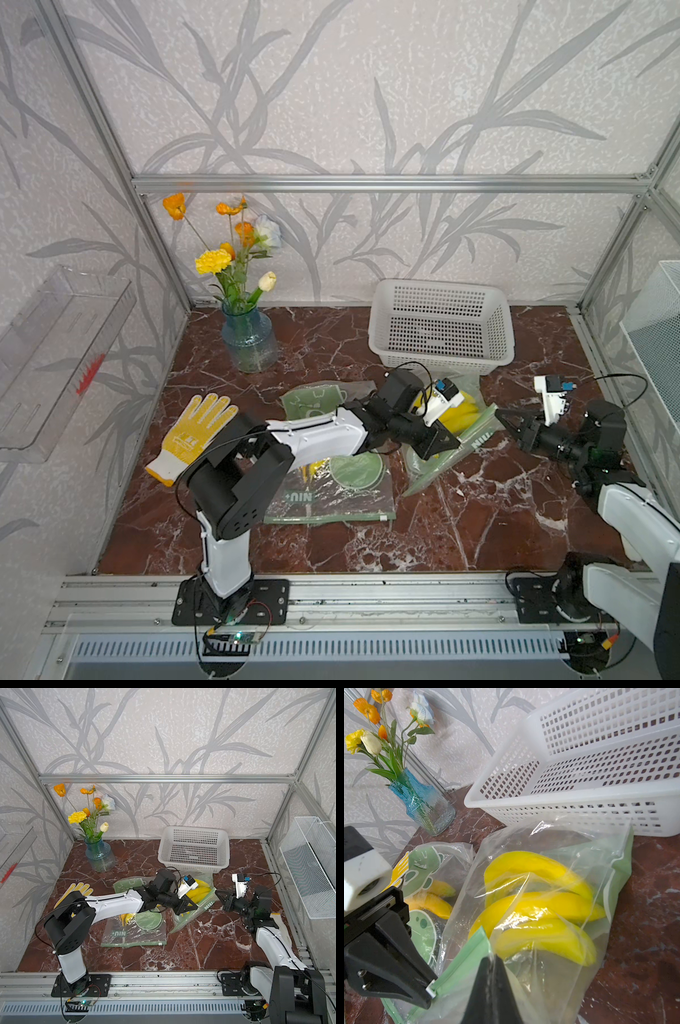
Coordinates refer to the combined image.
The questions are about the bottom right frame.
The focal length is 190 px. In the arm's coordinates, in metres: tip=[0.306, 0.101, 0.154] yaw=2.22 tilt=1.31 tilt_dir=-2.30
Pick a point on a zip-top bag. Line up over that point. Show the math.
Zip-top bag: pixel (547, 868)
Going straight down, the gripper lands at: (579, 1010)
Error right in the picture ≈ 0.017 m, after correcting for the viewing angle (in raw pixels, the point is left of the landing spot)
Error up in the picture ≈ 0.119 m
Picture right, in the arm's axes = (cos(yaw), sin(yaw)) = (cos(2.22), sin(2.22)) = (-0.605, 0.797)
Picture up, in the arm's axes = (-sin(yaw), cos(yaw)) = (-0.797, -0.605)
Move = error right · picture right + error up · picture up = 0.017 · (-0.605, 0.797) + 0.119 · (-0.797, -0.605) = (-0.105, -0.058) m
Goal = tip + move = (0.306, 0.101) + (-0.105, -0.058) = (0.201, 0.043) m
Length of the move = √((-0.105)² + (-0.058)²) = 0.120 m
Lined up already (within 0.02 m)? 0.120 ≥ 0.02, so no
